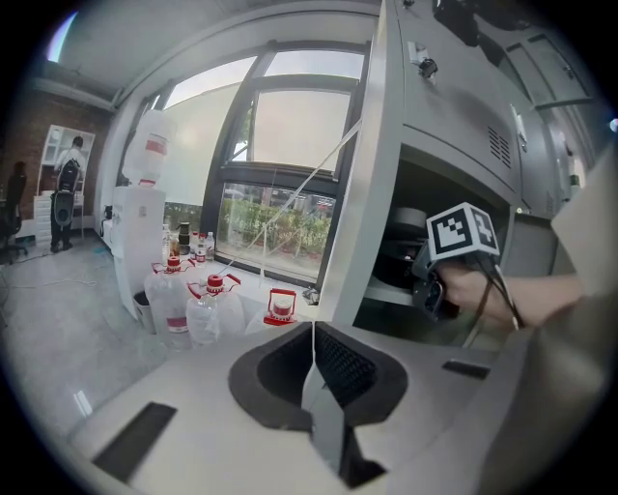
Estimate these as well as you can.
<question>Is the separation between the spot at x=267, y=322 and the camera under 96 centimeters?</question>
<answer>Yes.</answer>
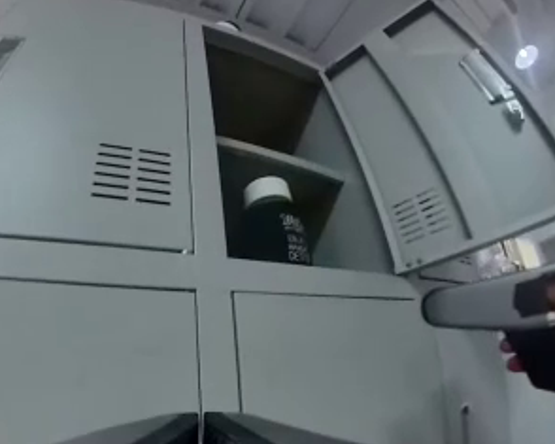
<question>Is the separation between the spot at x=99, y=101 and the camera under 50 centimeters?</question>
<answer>Yes.</answer>
